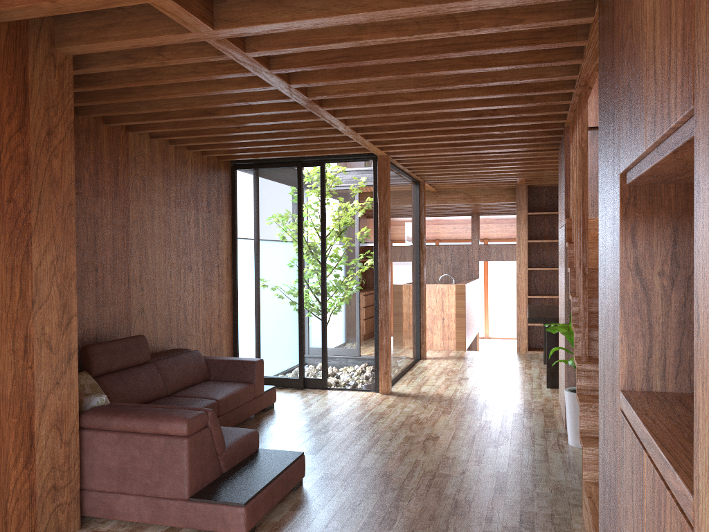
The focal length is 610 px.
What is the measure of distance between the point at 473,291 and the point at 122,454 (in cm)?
742

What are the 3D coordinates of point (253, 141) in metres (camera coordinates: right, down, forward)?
(-0.97, -1.11, 5.35)

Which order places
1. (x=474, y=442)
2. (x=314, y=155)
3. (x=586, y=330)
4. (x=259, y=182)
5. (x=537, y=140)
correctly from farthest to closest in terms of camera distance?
(x=259, y=182)
(x=314, y=155)
(x=537, y=140)
(x=474, y=442)
(x=586, y=330)

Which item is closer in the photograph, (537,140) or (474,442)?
(474,442)

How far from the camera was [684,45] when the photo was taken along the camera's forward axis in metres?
1.06

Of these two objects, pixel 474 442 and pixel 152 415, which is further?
pixel 474 442

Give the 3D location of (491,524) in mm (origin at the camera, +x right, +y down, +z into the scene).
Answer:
(622, 1252, 3013)

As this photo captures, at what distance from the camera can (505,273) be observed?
1306 centimetres

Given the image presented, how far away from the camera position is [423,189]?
25.9 feet

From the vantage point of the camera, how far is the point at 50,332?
2817mm

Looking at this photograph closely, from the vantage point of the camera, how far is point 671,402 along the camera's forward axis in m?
1.66

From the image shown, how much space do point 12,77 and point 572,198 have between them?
135 inches

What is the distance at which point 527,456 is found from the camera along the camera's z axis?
159 inches

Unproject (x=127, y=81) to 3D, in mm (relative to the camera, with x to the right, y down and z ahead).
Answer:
(-1323, -1047, 3418)

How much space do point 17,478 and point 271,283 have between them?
3.73 m

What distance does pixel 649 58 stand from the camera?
136 cm

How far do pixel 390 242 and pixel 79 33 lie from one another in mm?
3605

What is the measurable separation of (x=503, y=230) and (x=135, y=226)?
7518mm

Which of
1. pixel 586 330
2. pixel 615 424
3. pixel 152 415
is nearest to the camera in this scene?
pixel 615 424

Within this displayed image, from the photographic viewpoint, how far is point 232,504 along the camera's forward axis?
284cm

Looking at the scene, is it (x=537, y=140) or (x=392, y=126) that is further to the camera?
(x=537, y=140)

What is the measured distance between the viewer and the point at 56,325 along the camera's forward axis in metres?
2.85

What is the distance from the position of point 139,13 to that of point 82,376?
224cm
